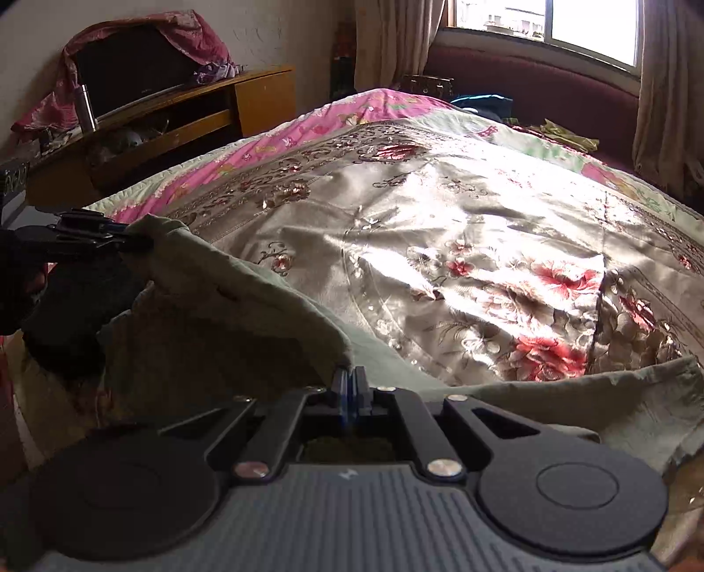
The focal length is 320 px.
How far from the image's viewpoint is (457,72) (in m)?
1.64

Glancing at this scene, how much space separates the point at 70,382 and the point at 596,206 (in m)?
0.97

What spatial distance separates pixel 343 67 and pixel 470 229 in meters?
2.19

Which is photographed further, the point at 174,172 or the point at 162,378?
the point at 174,172

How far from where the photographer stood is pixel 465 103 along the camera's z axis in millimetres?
1472

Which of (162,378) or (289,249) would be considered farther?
(289,249)

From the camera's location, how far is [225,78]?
3.630 feet

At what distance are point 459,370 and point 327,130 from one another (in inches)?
32.53

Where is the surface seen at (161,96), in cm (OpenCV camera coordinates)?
(-79.7, -85.7, 105.7)

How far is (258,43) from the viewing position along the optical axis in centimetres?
152.4

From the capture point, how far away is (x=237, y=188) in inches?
23.46

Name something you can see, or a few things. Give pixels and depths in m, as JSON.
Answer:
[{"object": "wooden cabinet", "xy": [185, 118], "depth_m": 1.085}, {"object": "pants", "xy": [247, 308], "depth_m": 0.206}]

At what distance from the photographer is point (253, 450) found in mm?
62

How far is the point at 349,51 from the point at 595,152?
5.839ft

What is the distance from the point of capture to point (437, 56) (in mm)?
1663

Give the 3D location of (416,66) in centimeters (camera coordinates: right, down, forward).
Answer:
(45.2, -148.0, 171.1)

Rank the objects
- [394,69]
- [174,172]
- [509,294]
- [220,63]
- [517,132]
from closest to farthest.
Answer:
[509,294], [174,172], [517,132], [220,63], [394,69]

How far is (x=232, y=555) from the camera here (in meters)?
0.04
